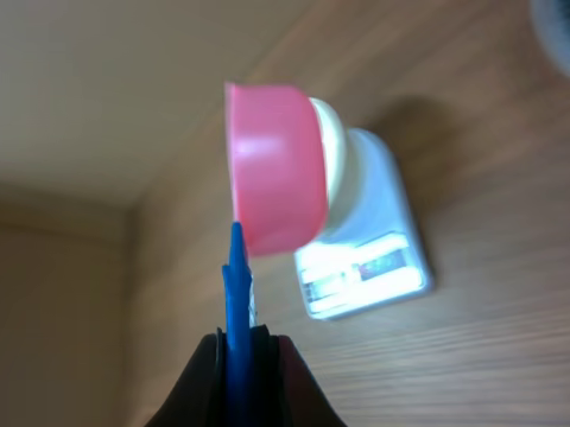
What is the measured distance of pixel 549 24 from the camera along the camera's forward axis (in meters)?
0.284

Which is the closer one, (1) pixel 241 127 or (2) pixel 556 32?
(1) pixel 241 127

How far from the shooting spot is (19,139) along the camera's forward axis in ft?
2.574

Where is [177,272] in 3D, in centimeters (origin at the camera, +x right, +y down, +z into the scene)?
(-22.8, 12.4, 79.9)

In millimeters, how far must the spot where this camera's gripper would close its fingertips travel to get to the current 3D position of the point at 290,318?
444

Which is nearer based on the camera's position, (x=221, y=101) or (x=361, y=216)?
(x=361, y=216)

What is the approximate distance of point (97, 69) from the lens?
0.661 m

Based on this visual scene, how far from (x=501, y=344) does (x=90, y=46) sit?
0.698m

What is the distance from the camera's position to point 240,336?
0.084 m

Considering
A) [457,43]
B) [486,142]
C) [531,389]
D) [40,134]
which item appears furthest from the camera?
[40,134]

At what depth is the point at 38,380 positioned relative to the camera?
816 mm

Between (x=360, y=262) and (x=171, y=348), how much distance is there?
1.664ft

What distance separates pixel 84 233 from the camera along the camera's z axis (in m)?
1.011

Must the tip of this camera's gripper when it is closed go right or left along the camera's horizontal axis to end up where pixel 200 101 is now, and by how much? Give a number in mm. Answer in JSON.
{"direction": "left", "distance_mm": 165}

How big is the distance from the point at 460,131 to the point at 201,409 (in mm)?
401

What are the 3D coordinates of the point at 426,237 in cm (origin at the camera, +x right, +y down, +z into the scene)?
(14.2, 2.5, 40.3)

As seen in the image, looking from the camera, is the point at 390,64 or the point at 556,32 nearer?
the point at 556,32

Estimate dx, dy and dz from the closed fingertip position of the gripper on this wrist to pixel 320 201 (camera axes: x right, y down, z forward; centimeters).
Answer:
(2.1, -3.9, 4.3)

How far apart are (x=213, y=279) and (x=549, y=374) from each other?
503 mm

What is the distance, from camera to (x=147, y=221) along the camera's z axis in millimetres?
982

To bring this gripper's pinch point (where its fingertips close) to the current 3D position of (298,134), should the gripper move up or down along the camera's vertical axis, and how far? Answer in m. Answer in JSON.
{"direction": "up", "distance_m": 0.062}

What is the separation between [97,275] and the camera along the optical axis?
99.1 cm

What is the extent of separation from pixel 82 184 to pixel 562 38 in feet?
3.284

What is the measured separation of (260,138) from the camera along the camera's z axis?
5.26 inches

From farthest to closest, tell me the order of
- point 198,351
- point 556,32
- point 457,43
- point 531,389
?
point 457,43 > point 531,389 > point 556,32 > point 198,351

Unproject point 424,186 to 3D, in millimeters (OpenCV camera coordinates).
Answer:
(144, -28, 415)

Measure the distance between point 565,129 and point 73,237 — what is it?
1041mm
